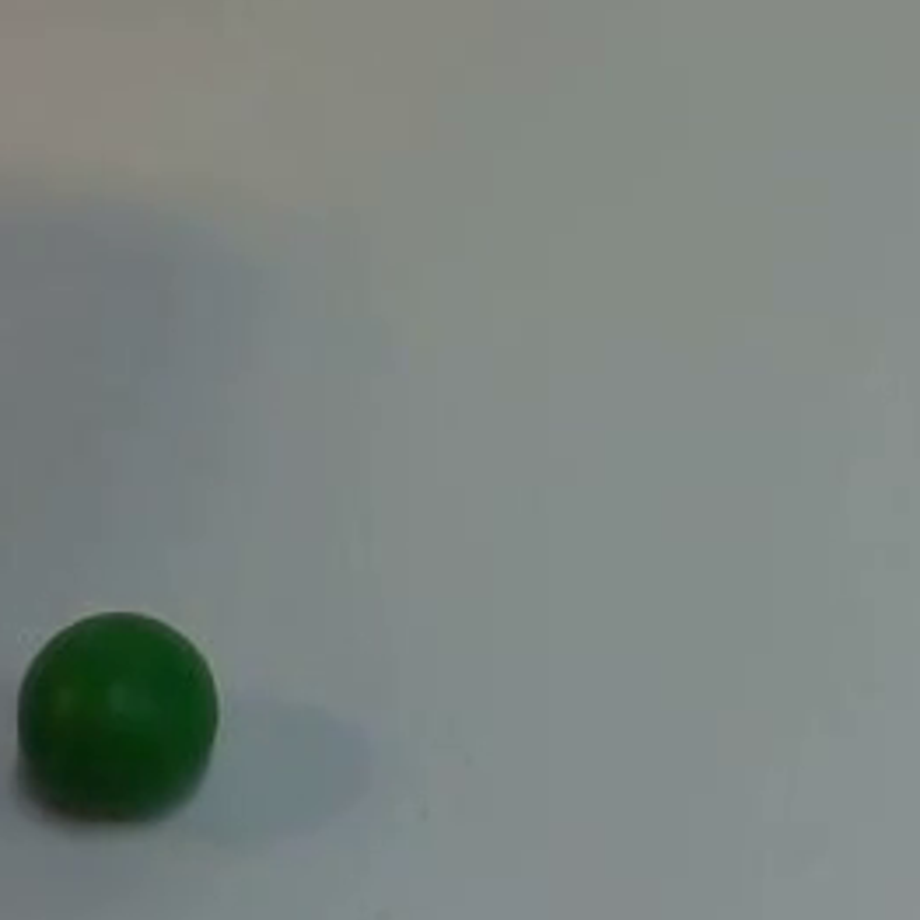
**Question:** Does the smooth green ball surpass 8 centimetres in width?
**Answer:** No.

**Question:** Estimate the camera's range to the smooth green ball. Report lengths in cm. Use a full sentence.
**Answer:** As far as I can tell, the smooth green ball is 45 centimetres from the camera.

